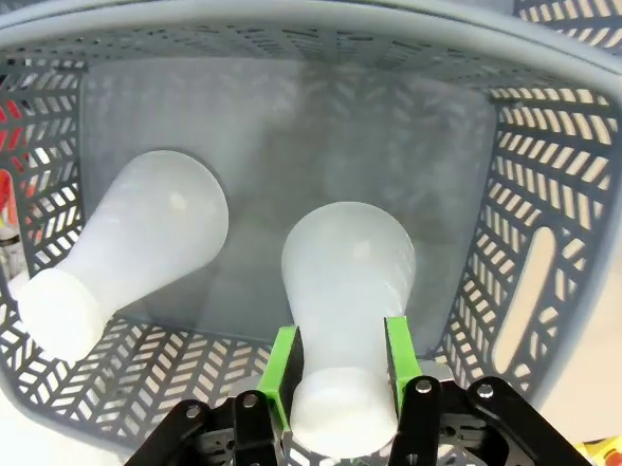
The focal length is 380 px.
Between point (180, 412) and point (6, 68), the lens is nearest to point (180, 412).
